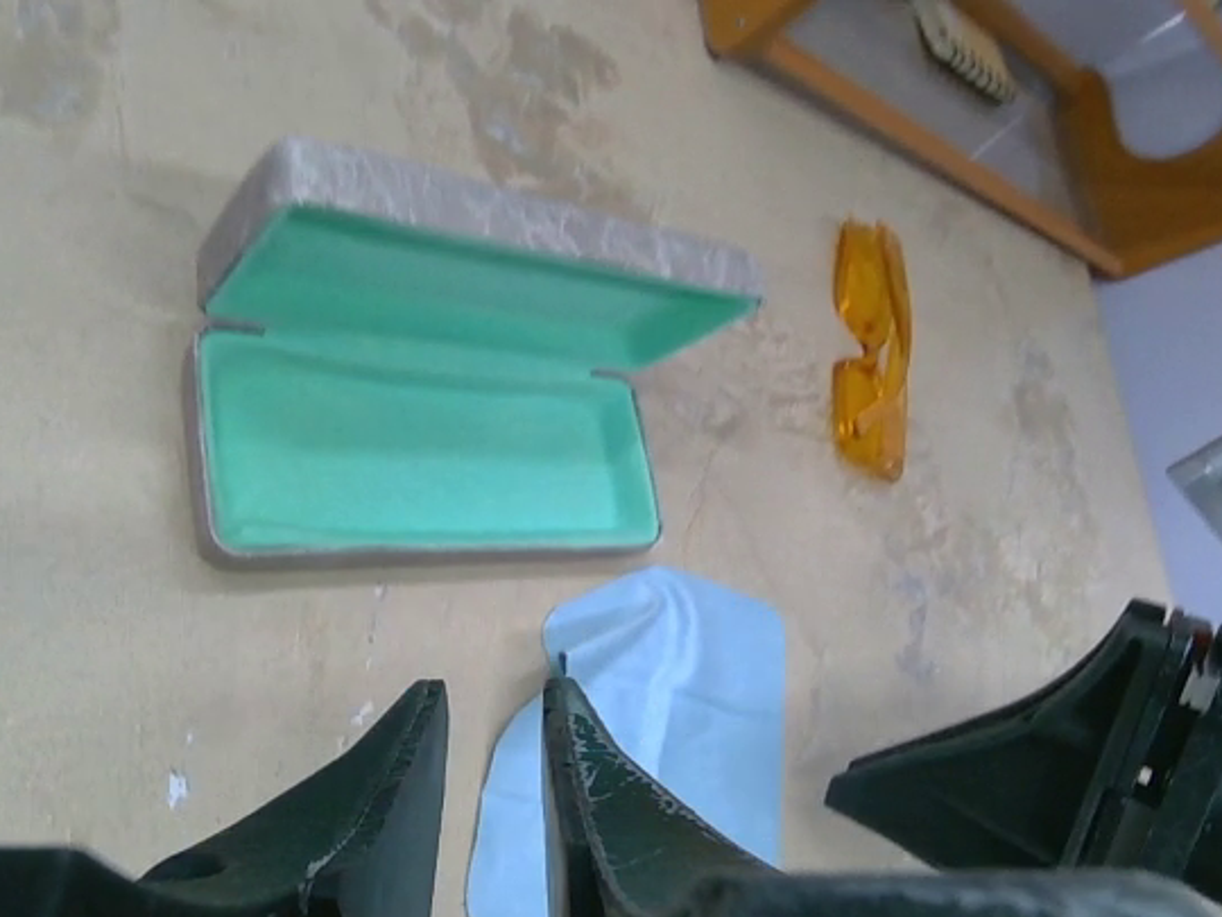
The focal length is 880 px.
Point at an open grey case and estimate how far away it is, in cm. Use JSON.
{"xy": [419, 429], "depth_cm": 28.5}
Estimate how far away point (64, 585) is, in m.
0.22
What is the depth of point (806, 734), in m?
0.37
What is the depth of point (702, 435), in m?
0.37
